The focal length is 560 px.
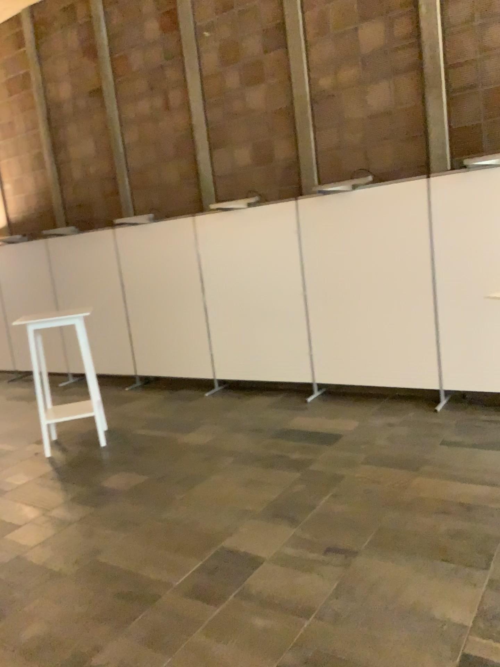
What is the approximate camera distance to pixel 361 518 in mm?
3117

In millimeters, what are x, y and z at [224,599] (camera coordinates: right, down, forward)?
(-114, 1251, 2551)

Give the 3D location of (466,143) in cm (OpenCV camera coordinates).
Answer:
(179, -150, 458)

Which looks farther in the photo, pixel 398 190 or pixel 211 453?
pixel 398 190

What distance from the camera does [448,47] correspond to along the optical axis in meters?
4.48

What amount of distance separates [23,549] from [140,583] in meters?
0.88

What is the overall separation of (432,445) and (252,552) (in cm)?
170

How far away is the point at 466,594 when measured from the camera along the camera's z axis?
240 centimetres

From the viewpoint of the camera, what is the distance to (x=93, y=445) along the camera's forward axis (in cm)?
479

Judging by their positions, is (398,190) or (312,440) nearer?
(312,440)

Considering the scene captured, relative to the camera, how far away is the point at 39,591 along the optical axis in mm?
2775

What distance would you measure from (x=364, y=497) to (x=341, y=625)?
1113mm

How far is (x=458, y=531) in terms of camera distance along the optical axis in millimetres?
2869

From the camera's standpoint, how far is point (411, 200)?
4695 mm

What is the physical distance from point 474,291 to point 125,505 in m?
3.16

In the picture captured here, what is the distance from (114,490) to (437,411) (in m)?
2.64

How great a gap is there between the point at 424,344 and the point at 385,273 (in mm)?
700

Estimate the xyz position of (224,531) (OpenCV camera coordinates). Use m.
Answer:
(-0.14, 1.16, 3.15)

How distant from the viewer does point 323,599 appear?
8.14 ft

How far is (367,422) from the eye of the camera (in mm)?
4617
